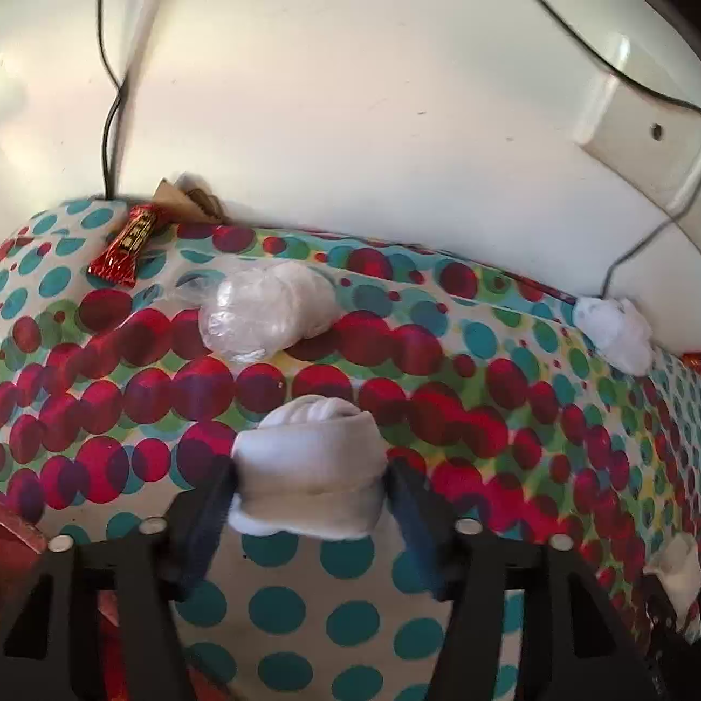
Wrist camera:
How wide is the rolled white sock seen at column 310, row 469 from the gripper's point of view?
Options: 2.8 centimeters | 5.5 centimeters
5.5 centimeters
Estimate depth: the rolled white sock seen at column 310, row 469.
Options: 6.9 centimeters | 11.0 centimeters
11.0 centimeters
